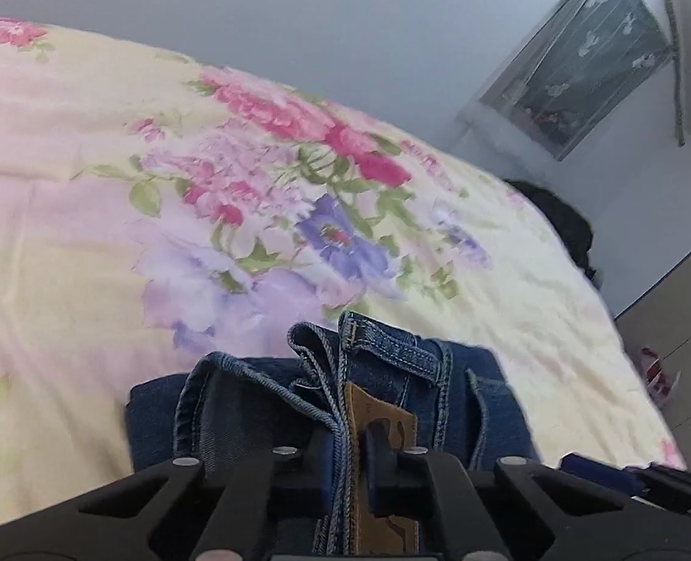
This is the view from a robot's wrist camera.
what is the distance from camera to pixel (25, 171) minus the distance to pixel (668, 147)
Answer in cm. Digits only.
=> -227.2
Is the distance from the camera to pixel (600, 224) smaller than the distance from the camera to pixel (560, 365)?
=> No.
